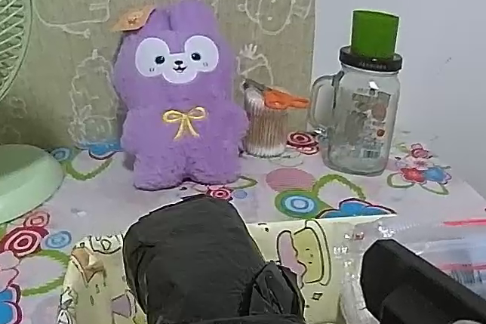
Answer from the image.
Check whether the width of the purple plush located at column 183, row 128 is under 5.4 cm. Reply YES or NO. NO
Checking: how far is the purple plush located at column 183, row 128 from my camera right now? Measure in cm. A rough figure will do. Estimated at 47 cm.
